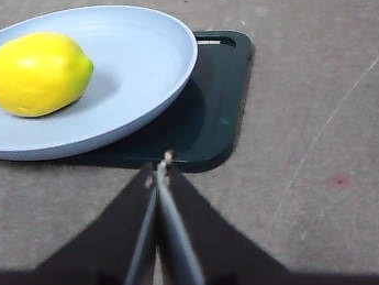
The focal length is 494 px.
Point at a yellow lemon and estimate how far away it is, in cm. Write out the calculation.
Position in the image: (37, 74)
Endpoints: (20, 38), (55, 110)
Apparent span = √((55 - 20)² + (110 - 38)²) = 80 px
Real span ≈ 5.7 cm
Depth = focal length · real span / apparent span = 494 · 5.7 / 80 = 35.2 cm
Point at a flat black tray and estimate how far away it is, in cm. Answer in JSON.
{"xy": [221, 94], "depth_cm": 35.7}
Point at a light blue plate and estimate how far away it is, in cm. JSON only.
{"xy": [140, 53], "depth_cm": 40.8}
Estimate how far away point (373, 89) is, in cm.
34.5
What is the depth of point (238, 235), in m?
0.091
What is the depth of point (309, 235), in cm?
25.4
